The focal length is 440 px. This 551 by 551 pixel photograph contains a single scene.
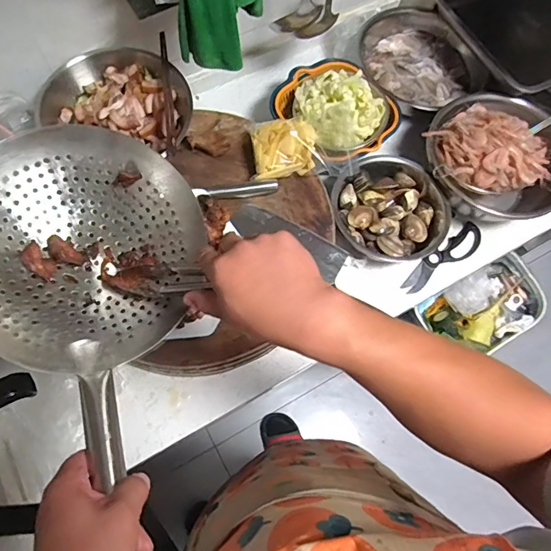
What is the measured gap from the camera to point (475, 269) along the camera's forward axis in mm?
875

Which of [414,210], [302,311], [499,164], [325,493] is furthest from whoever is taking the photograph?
[414,210]

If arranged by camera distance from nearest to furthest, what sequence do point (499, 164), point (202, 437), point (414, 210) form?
point (499, 164) → point (414, 210) → point (202, 437)

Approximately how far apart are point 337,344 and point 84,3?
2.086ft

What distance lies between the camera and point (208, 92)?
36.07 inches

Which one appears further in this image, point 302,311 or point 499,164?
point 499,164

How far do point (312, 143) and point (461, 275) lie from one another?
15.18 inches

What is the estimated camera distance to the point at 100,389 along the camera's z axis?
17.31 inches

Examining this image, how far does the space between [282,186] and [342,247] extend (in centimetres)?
14.7

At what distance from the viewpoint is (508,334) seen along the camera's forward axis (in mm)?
922

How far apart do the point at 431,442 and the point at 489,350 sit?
599mm

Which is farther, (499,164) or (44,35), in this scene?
(499,164)

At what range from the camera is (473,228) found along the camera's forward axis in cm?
84.4

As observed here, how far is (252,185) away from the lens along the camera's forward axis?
0.734 metres

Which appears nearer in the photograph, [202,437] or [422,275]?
[422,275]

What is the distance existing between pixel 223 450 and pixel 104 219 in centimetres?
111.2

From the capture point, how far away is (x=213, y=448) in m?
1.456

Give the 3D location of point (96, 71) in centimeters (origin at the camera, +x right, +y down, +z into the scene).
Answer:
(-31.0, -35.3, 73.0)

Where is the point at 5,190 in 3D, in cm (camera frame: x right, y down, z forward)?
(-31.3, -9.9, 49.0)

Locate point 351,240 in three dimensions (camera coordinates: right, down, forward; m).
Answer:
(0.126, -0.059, 0.756)

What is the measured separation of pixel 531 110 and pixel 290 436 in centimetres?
111.2

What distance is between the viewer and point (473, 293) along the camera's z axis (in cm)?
88.7

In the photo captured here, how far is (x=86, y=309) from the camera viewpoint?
0.521 metres
